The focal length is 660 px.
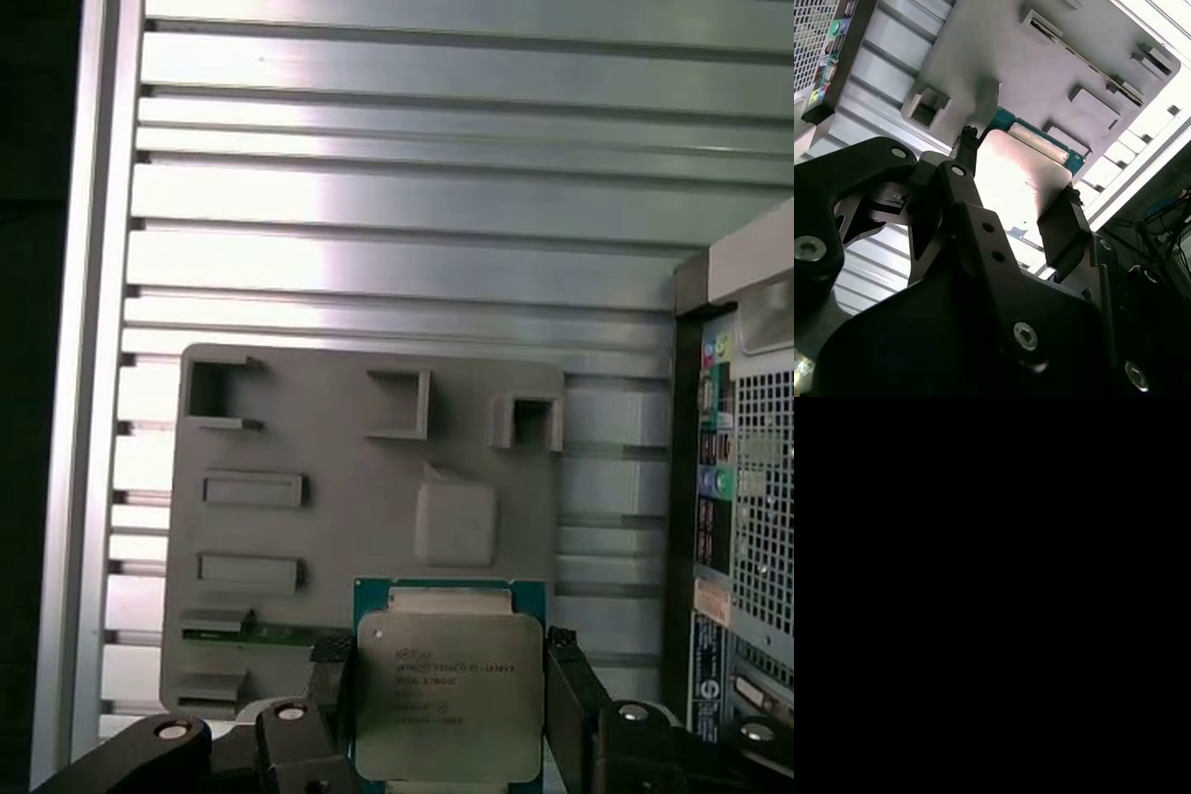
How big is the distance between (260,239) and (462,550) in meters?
0.236

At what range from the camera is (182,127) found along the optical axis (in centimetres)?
38.9

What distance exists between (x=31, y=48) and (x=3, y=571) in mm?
969

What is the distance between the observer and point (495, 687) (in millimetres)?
147

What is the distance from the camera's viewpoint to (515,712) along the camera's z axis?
14.7cm

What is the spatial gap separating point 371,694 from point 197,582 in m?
0.236

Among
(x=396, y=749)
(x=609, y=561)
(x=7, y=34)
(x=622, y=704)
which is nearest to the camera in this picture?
(x=622, y=704)

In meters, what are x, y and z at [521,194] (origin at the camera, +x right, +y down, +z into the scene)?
(0.073, -0.119, 0.384)

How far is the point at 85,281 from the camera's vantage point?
0.384 m

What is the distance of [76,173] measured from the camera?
387 mm

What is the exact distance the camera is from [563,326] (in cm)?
38.1

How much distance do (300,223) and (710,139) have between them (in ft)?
0.811

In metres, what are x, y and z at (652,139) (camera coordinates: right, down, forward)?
(0.151, -0.152, 0.384)

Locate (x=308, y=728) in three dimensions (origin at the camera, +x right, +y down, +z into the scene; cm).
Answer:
(-1.4, 5.3, 10.4)

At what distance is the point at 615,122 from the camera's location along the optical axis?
385 millimetres

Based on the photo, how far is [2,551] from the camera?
118.9 centimetres

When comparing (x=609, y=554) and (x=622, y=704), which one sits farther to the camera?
(x=609, y=554)

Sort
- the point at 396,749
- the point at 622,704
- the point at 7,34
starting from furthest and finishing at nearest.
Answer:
1. the point at 7,34
2. the point at 396,749
3. the point at 622,704

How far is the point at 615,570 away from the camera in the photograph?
1.226 ft

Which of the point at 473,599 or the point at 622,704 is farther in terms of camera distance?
the point at 473,599

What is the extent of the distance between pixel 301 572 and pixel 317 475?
0.055 meters

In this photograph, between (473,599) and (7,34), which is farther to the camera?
(7,34)

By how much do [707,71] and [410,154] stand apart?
0.601ft
